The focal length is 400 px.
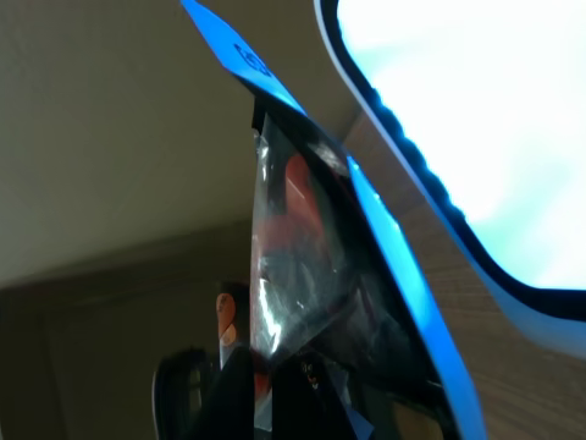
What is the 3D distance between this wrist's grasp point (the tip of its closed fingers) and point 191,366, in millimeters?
486

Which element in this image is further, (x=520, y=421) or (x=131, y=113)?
(x=131, y=113)

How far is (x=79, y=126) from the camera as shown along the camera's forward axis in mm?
276

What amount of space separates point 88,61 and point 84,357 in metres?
0.822

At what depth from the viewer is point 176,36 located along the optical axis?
207 millimetres

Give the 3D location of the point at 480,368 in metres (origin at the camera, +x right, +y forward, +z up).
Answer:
(0.115, 0.252, -0.092)

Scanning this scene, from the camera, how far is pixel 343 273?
8.6 centimetres

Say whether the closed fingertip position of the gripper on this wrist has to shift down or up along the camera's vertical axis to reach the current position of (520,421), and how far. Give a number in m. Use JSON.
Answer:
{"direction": "down", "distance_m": 0.074}

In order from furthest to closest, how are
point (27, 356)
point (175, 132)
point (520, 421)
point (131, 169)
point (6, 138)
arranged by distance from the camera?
point (27, 356) > point (131, 169) > point (175, 132) > point (6, 138) > point (520, 421)

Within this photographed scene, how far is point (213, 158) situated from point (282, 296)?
0.354 metres

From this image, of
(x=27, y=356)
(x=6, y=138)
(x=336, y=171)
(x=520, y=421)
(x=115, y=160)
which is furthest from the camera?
(x=27, y=356)

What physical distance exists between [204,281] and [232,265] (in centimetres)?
7.2

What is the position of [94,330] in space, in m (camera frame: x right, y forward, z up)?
(-0.440, 0.846, -0.245)

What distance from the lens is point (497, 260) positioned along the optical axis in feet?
0.305

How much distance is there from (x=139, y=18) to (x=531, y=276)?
19.4 cm

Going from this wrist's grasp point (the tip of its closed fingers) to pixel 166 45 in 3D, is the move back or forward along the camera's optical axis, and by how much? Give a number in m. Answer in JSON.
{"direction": "forward", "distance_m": 0.118}

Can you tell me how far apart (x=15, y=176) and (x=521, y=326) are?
0.388 metres

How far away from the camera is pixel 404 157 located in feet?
0.326

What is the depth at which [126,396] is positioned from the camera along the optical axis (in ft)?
2.773

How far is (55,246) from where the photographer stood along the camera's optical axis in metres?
0.647

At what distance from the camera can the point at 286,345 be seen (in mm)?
86

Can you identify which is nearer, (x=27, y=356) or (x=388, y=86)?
(x=388, y=86)

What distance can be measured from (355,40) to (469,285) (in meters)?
0.190

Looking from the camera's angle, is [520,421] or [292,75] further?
[292,75]

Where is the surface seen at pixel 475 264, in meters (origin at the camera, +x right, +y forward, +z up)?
(0.043, 0.098, -0.011)

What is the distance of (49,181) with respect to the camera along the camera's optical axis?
36.3cm

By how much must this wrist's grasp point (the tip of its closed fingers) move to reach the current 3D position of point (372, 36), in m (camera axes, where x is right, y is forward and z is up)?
(0.026, 0.001, 0.078)
